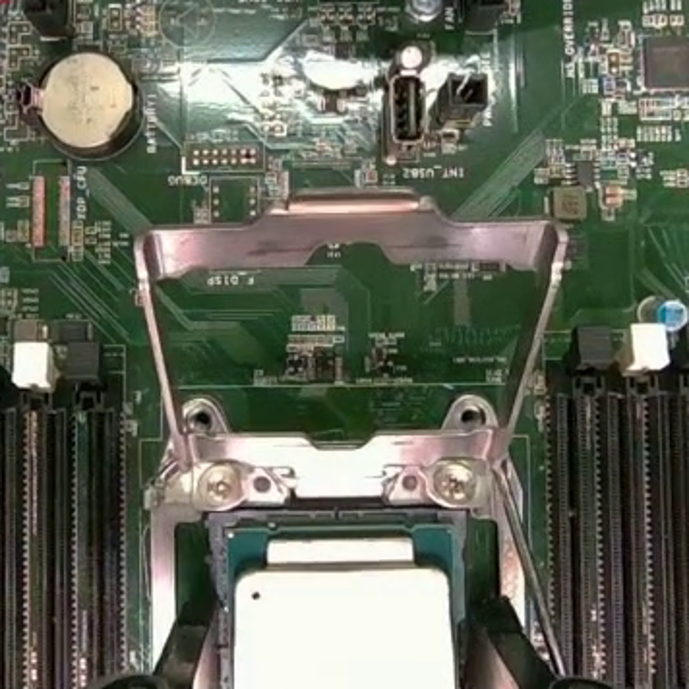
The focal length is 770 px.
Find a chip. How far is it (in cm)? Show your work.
Pixel: (670, 57)
Edges: (670, 35), (670, 89)
Apparent size = 89 − 35 = 54 px
Physical size ≈ 1.2 cm
Depth = focal length × physical size / apparent size = 770 × 1.2 / 54 = 17.1 cm
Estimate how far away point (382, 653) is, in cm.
14.5
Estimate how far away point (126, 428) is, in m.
0.16
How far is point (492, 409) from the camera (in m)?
0.16
